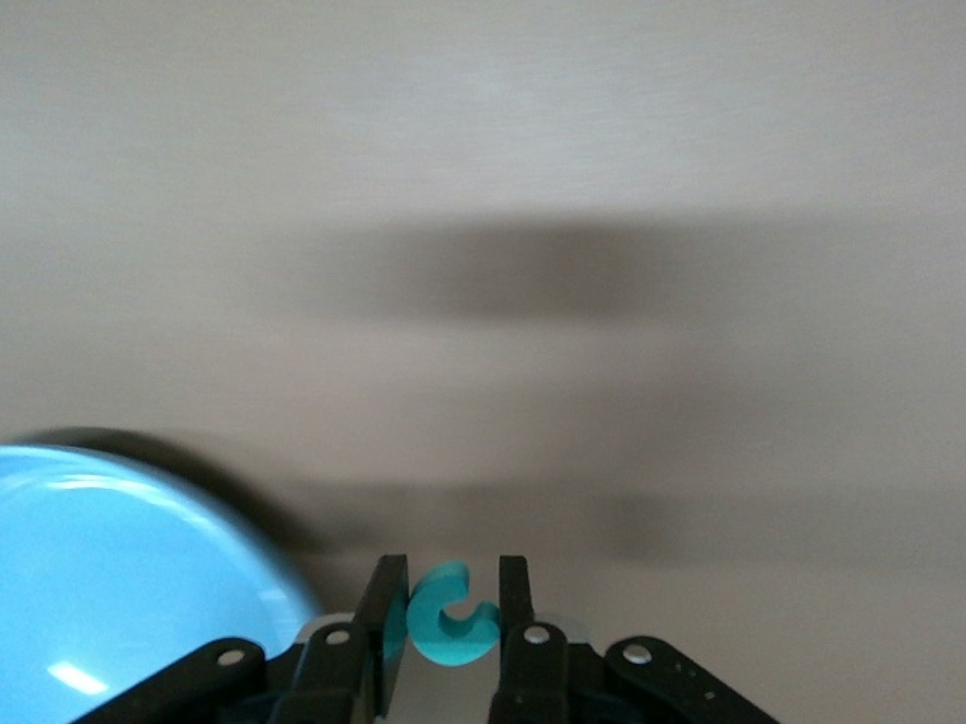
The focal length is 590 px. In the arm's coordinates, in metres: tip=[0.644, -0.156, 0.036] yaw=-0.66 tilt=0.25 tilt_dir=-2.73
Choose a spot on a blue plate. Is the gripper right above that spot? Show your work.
Blue plate: at (121, 590)
Going straight down, the gripper lands at: (451, 589)
Gap right in the image: about -0.141 m
Gap up in the image: about -0.042 m
Image right, in the arm's axes = (cos(yaw), sin(yaw)) = (cos(-0.66), sin(-0.66)) = (0.790, -0.613)
Image up, in the arm's axes = (-sin(yaw), cos(yaw)) = (0.613, 0.790)
Move = gap right * image right + gap up * image up = -0.141 * (0.790, -0.613) + (-0.042) * (0.613, 0.790) = (-0.137, 0.053) m
New position = tip + move = (0.644, -0.156) + (-0.137, 0.053) = (0.507, -0.103) m
Distance to move = sqrt((-0.137)^2 + 0.053^2) = 0.147 m
Lined up (within 0.02 m)? 0.147 >= 0.02, so no
